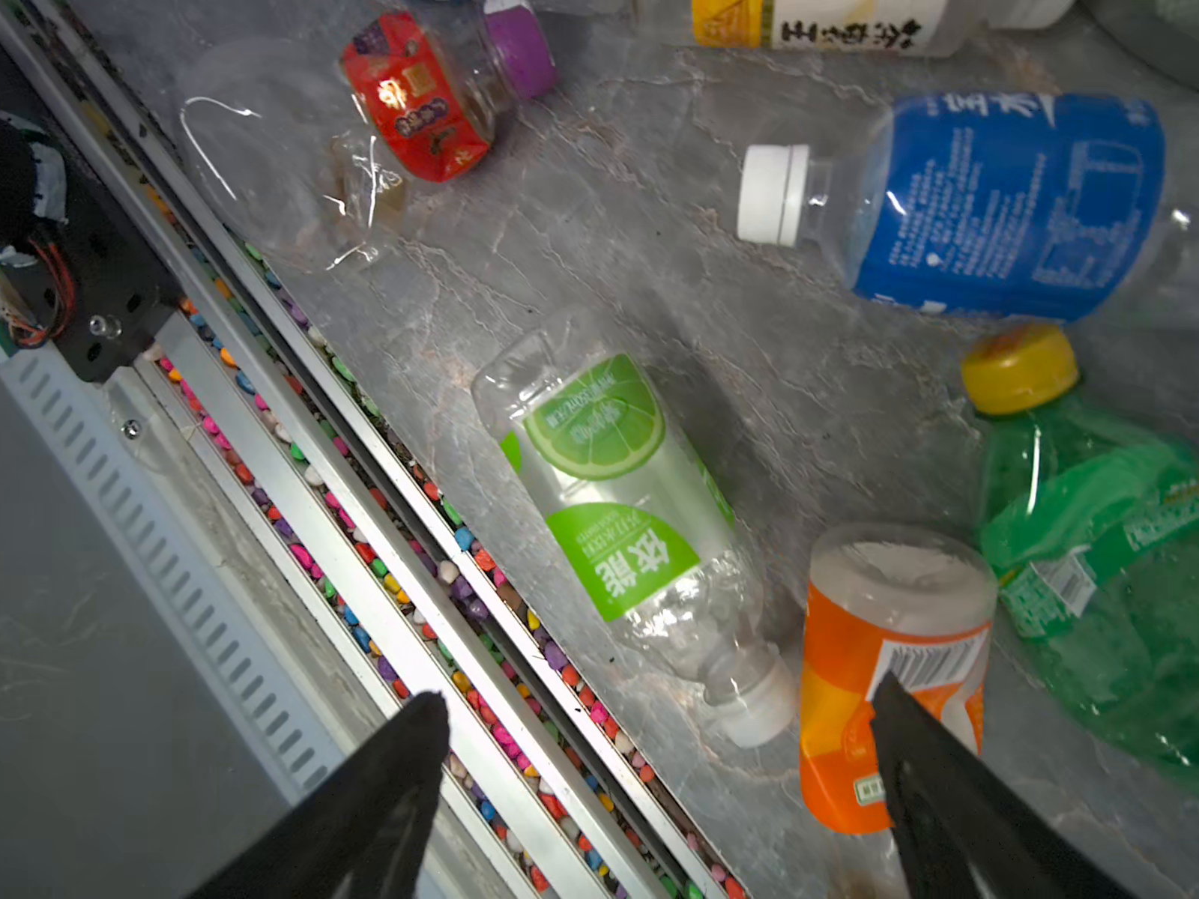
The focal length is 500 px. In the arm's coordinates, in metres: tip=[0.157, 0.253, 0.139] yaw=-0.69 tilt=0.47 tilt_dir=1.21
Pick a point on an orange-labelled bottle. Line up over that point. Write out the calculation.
Orange-labelled bottle: at (903, 588)
Going straight down, the gripper lands at: (690, 587)
Gap right in the image ≈ 0.067 m
Gap up in the image ≈ 0.004 m
Image right, in the arm's axes = (cos(yaw), sin(yaw)) = (cos(-0.69), sin(-0.69)) = (0.771, -0.637)
Image up, in the arm's axes = (-sin(yaw), cos(yaw)) = (0.637, 0.771)
Move = gap right × image right + gap up × image up = 0.067 × (0.771, -0.637) + 0.004 × (0.637, 0.771) = (0.054, -0.040) m
Goal = tip + move = (0.157, 0.253) + (0.054, -0.040) = (0.211, 0.213) m
Length of the move = √(0.054² + (-0.040)²) = 0.067 m
Lined up before the move (within 0.02 m)? 0.067 ≥ 0.02, so no
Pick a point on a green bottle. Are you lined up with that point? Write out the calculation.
Green bottle: at (1163, 625)
Going straight down, the gripper lands at: (690, 587)
Gap right in the image ≈ 0.152 m
Gap up in the image ≈ -0.010 m
Image right, in the arm's axes = (cos(yaw), sin(yaw)) = (cos(-0.69), sin(-0.69)) = (0.771, -0.637)
Image up, in the arm's axes = (-sin(yaw), cos(yaw)) = (0.637, 0.771)
Move = gap right × image right + gap up × image up = 0.152 × (0.771, -0.637) + (-0.010) × (0.637, 0.771) = (0.111, -0.105) m
Goal = tip + move = (0.157, 0.253) + (0.111, -0.105) = (0.268, 0.148) m
Length of the move = √(0.111² + (-0.105)²) = 0.153 m
Lined up (within 0.02 m)? 0.153 ≥ 0.02, so no
